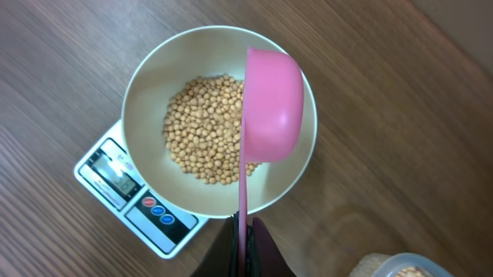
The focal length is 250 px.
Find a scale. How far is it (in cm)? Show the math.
Location: (165, 226)
Endpoints: (94, 145), (189, 240)
Apparent size = √((189 − 94)² + (240 − 145)²) = 134 px
Real size ≈ 15.1 cm
Depth = focal length × real size / apparent size = 250 × 15.1 / 134 = 28.2 cm
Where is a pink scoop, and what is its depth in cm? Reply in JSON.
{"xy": [273, 95], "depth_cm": 12.7}
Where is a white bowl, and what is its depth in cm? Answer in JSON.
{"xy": [204, 52], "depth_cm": 24.9}
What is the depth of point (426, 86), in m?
0.351
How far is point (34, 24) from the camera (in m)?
0.307
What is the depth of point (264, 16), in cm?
33.8
